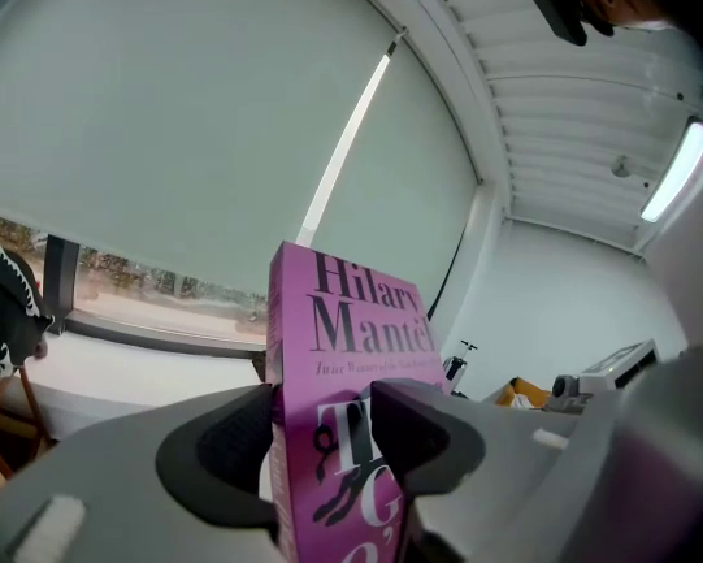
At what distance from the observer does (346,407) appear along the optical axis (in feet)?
0.32

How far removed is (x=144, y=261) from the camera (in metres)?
0.39

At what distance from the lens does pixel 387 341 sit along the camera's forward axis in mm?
128

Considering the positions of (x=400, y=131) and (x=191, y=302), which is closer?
(x=191, y=302)

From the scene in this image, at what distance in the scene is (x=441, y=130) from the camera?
4.083 feet

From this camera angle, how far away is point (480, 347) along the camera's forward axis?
2.46 meters

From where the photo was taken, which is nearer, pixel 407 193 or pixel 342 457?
pixel 342 457

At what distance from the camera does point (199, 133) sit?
0.40 metres

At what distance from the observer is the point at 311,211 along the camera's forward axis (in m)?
0.74

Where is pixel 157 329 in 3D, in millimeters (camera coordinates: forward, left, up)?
(544, 767, -188)

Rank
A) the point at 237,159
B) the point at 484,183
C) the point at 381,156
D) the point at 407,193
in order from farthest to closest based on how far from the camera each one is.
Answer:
the point at 484,183, the point at 407,193, the point at 381,156, the point at 237,159

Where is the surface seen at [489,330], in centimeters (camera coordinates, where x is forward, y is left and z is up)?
(245.9, -195.2, -66.7)

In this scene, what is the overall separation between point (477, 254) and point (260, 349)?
7.199 feet

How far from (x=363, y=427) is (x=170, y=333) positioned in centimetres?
88.1

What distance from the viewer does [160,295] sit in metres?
0.56

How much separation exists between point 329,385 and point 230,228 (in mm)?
635

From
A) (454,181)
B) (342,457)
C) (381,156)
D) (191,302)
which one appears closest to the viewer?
(342,457)

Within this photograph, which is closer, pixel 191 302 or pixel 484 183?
pixel 191 302

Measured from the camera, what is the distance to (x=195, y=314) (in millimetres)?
688

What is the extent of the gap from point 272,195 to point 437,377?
2.282 feet

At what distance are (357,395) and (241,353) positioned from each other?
88.8cm

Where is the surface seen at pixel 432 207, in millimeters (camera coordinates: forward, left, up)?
(1400, -612, 556)

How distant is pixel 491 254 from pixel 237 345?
2978 mm
